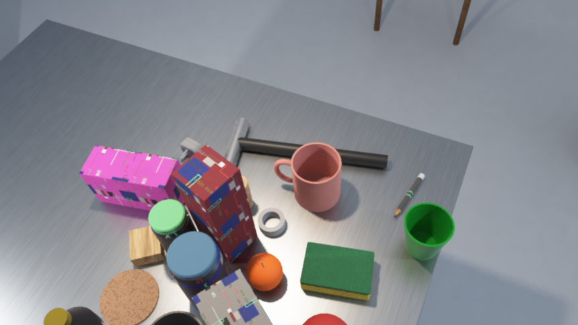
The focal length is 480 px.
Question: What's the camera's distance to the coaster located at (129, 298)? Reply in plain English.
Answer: 78.5 cm or so.

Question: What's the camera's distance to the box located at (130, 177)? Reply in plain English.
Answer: 81.4 cm or so.

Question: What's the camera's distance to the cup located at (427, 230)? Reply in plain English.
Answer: 81.2 cm or so.

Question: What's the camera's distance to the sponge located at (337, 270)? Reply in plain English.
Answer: 76.1 cm or so.

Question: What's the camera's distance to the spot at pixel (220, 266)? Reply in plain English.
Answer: 68.2 cm or so.

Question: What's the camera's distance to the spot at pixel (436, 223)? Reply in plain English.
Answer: 78.7 cm or so.

